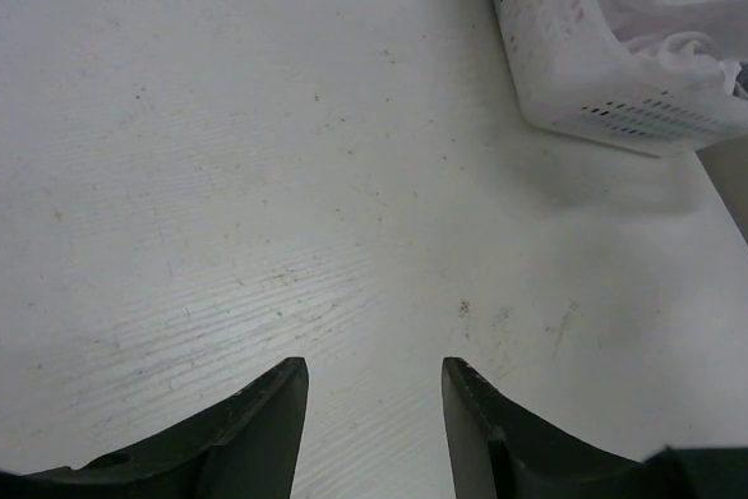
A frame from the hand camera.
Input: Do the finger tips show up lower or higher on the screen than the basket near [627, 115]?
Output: lower
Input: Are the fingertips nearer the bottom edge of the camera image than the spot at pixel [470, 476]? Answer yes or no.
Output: no
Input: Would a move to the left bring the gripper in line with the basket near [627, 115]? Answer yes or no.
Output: no
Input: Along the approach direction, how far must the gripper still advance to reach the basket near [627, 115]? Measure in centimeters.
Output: ~26.7 cm
